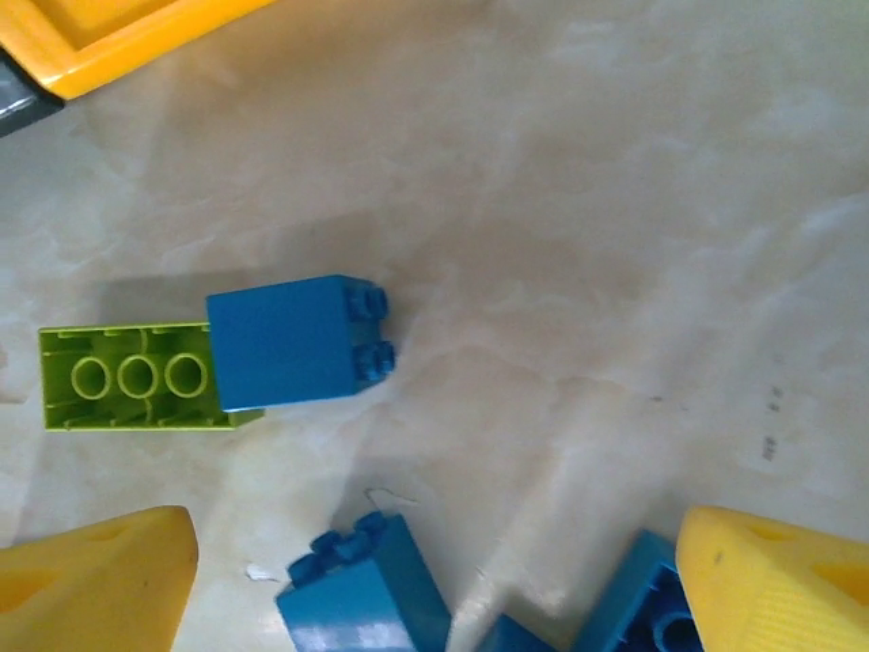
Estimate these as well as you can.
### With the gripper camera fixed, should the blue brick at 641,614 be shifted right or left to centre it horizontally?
left

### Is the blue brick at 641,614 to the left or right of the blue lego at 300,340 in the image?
right

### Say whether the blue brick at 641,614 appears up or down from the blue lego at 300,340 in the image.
down

